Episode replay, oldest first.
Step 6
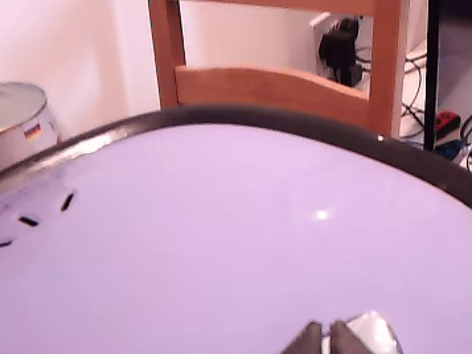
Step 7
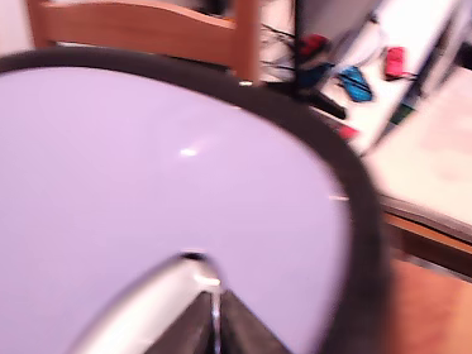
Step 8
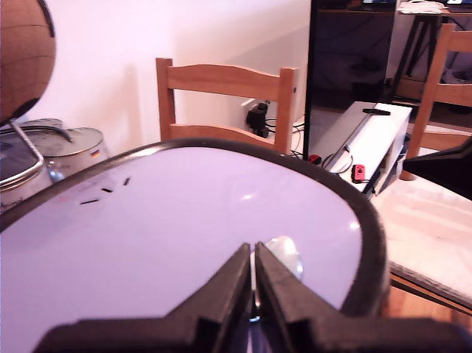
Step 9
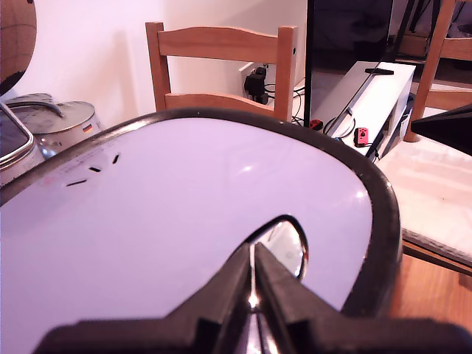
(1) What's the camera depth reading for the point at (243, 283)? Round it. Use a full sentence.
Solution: From the lens, the point at (243, 283) is about 10 cm away.
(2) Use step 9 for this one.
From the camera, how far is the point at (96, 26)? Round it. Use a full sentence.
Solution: The point at (96, 26) appears at a camera distance of 67 cm.
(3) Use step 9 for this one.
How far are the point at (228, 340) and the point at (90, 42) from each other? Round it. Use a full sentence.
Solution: In the real scene, the point at (228, 340) and the point at (90, 42) are separated by 72 cm, point to point.
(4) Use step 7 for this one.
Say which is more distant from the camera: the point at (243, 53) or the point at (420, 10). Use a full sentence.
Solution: Comparing how far the point at (243, 53) and the point at (420, 10) are from the camera, the farther is the point at (420, 10).
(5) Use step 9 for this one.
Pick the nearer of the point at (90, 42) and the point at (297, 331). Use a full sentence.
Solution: From the camera's viewpoint, the closer of the point at (90, 42) and the point at (297, 331) is the point at (297, 331).
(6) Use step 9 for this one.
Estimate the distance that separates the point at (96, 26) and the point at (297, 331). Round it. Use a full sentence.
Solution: The point at (96, 26) and the point at (297, 331) sit about 75 cm from each other.
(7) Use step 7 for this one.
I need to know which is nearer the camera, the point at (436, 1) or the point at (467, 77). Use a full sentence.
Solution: Between the point at (436, 1) and the point at (467, 77), the one more in the foreground is the point at (467, 77).
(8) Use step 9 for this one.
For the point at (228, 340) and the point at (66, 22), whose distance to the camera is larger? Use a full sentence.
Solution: Measured from the camera, the farther of the point at (228, 340) and the point at (66, 22) is the point at (66, 22).
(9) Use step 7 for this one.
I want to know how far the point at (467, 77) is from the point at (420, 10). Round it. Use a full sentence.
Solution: A straight line from the point at (467, 77) to the point at (420, 10) would be 30 cm long.
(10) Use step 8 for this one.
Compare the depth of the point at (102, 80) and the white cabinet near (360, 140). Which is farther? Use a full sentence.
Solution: Seen from the camera, of the point at (102, 80) and the white cabinet near (360, 140) the further one is the white cabinet near (360, 140).
